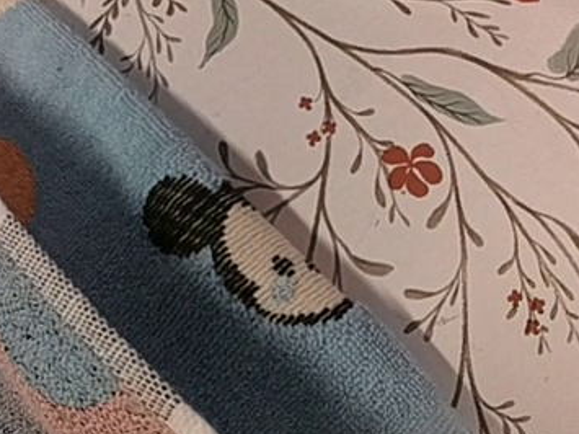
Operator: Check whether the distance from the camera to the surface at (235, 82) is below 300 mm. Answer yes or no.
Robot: yes
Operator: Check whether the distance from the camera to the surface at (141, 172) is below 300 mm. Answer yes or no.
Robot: yes
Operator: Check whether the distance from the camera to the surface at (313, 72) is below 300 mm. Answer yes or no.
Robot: yes
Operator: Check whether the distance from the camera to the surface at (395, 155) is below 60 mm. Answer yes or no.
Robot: no
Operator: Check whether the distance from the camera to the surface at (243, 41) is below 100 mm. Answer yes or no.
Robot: no
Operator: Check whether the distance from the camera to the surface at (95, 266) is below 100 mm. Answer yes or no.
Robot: no
